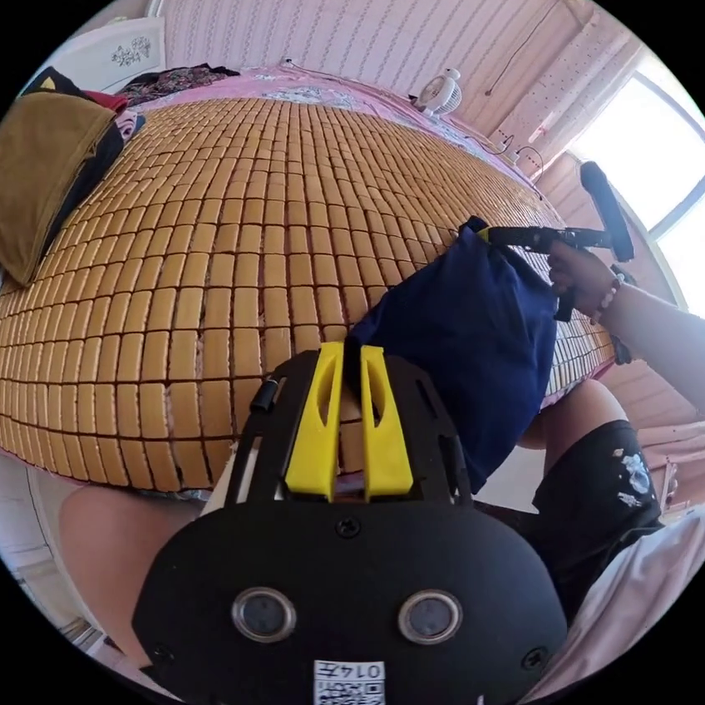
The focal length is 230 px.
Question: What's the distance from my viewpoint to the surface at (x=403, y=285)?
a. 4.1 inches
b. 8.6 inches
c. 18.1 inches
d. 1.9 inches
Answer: b

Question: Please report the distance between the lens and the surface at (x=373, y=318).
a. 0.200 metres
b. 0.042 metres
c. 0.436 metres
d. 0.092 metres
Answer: a

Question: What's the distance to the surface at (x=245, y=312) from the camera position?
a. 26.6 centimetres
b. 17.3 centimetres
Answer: b

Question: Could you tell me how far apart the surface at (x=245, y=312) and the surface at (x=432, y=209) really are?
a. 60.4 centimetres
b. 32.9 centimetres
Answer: b

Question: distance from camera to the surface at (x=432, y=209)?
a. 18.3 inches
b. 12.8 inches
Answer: b

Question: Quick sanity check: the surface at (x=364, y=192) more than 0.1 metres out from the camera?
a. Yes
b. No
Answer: a

